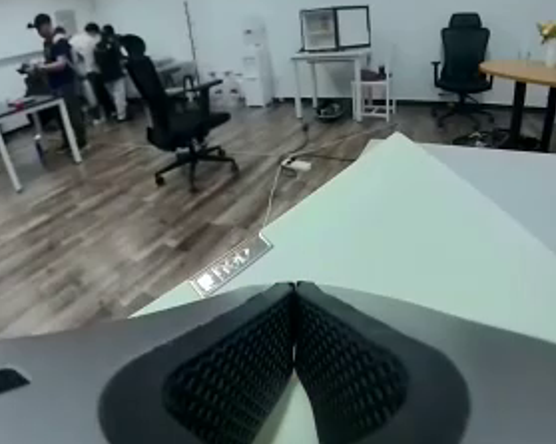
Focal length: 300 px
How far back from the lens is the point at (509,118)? 2.40 meters
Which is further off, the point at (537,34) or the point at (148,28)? the point at (148,28)
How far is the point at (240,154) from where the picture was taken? 2.53 meters
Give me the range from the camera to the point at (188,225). 1.78 meters
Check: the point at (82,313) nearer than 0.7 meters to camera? no
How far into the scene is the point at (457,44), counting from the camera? 2.34 meters
